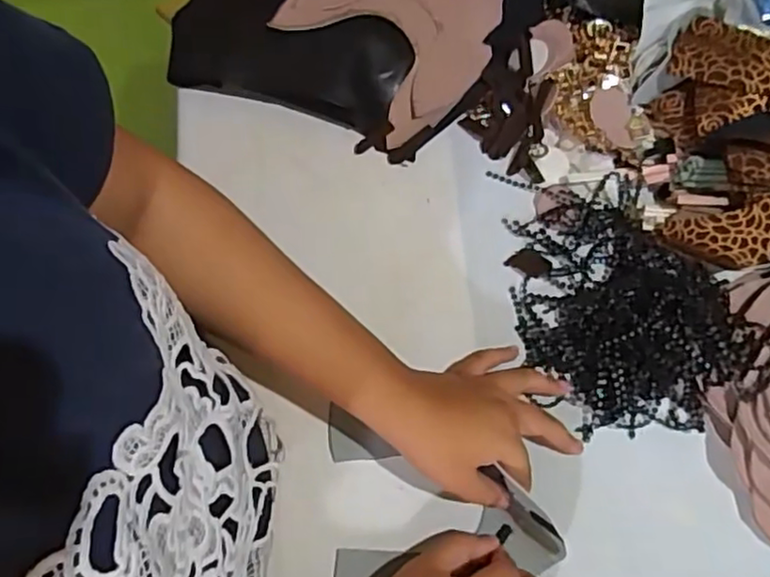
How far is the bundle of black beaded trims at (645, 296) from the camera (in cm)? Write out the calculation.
Edges: (623, 184), (625, 433)
Real size ≈ 18.3 cm
Size in pixels = √((625 − 623)² + (433 − 184)²) = 249 px
Focal length ≈ 620 px
Depth = focal length × real size / size in pixels = 620 × 18.3 / 249 = 45.6 cm
